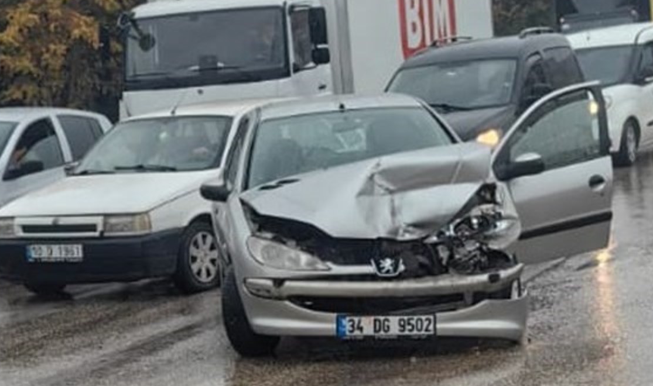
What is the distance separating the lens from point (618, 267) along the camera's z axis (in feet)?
39.2

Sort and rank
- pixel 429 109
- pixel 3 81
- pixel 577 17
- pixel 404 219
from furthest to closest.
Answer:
pixel 577 17
pixel 3 81
pixel 429 109
pixel 404 219

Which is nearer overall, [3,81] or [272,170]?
[272,170]

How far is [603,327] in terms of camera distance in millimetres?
9426

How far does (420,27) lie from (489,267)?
1155 cm

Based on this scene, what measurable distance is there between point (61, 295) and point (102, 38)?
267 inches

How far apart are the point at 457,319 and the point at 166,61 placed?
9382 mm

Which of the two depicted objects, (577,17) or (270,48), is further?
(577,17)

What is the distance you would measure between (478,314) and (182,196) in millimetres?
4102

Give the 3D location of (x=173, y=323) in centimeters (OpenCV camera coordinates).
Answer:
(-112, 96, 1077)

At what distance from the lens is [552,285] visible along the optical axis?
1135cm

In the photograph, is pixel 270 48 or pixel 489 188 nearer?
pixel 489 188

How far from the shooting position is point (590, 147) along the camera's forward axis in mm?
11050

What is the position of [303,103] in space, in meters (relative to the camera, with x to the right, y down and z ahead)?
(-0.17, -0.67, 10.98)

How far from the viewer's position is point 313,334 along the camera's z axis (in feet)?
28.6

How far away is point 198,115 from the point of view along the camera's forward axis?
13.4 metres

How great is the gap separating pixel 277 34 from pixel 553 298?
276 inches

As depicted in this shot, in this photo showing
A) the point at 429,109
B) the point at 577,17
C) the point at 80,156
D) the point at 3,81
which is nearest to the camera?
the point at 429,109

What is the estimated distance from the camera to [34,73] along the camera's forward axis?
2520cm

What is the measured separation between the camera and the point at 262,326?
29.1 feet

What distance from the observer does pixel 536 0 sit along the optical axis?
4190cm

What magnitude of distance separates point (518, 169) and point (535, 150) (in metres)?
0.60

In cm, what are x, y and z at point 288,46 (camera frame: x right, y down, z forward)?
(-44, -168, 1684)
